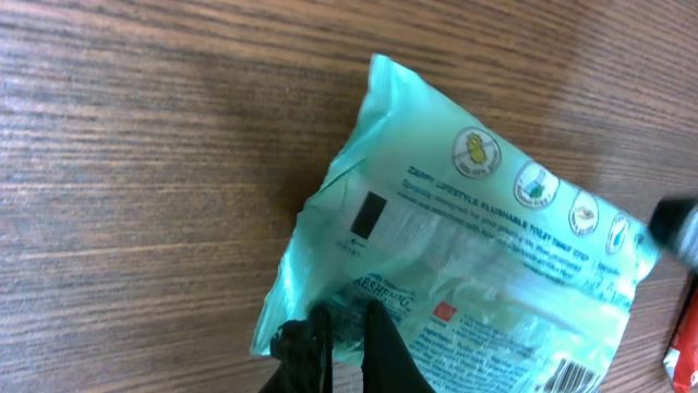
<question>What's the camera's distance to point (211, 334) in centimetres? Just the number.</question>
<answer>9.4</answer>
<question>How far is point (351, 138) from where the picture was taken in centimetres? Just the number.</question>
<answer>9.0</answer>
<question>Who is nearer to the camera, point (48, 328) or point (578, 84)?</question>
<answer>point (48, 328)</answer>
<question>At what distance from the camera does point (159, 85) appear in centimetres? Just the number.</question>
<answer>7.7</answer>
